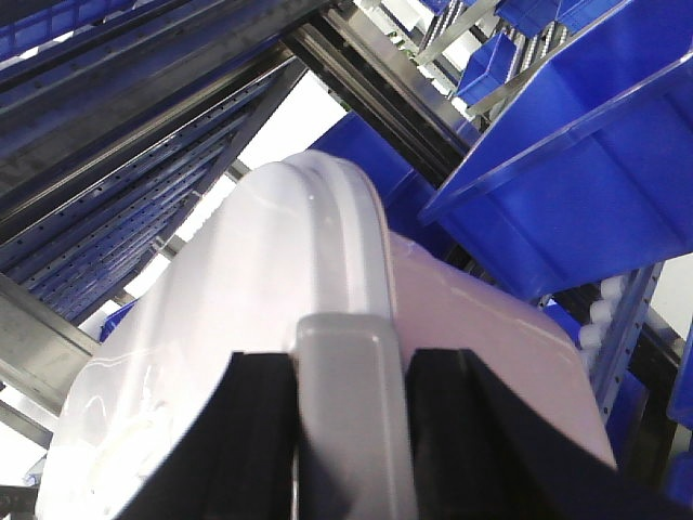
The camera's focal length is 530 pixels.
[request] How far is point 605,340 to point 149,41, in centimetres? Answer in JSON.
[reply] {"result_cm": 54.4}
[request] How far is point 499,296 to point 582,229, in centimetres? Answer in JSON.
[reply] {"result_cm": 40.6}
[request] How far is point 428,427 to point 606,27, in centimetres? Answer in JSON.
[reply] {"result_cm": 89.6}
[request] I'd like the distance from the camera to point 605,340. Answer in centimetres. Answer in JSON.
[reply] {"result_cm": 56.1}
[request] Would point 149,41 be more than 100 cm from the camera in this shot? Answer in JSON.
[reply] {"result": false}
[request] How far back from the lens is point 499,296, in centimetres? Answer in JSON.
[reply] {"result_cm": 20.4}
